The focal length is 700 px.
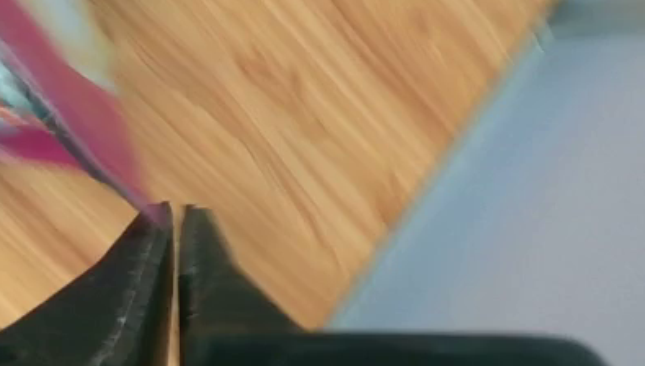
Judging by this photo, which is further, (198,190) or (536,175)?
(536,175)

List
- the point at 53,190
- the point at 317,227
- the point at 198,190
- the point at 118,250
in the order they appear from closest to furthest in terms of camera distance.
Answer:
the point at 118,250
the point at 53,190
the point at 198,190
the point at 317,227

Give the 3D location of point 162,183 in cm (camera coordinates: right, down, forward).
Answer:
(-10.4, 0.1, 44.6)

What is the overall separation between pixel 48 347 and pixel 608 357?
1.416 ft

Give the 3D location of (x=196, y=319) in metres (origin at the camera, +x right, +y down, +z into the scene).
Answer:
(-0.015, 0.016, 0.085)

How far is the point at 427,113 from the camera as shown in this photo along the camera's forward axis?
1.864 feet

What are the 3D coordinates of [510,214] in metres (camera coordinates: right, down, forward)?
(0.139, 0.023, 0.567)

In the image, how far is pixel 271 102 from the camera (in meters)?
0.487

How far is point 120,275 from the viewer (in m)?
0.100

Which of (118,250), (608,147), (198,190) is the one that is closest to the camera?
(118,250)

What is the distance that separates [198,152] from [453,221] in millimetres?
234

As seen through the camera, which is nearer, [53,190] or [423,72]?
[53,190]

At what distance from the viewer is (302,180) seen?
50.9 centimetres

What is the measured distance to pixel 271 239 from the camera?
0.499 meters

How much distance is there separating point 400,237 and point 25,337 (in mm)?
517

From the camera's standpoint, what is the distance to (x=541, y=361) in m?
0.037

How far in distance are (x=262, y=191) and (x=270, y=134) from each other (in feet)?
0.132

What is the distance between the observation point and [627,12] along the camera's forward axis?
2.042ft

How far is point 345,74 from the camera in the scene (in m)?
0.520

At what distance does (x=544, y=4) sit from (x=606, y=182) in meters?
0.180

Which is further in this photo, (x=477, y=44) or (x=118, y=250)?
(x=477, y=44)

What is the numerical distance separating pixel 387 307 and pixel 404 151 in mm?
124

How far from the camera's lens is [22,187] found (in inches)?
15.51
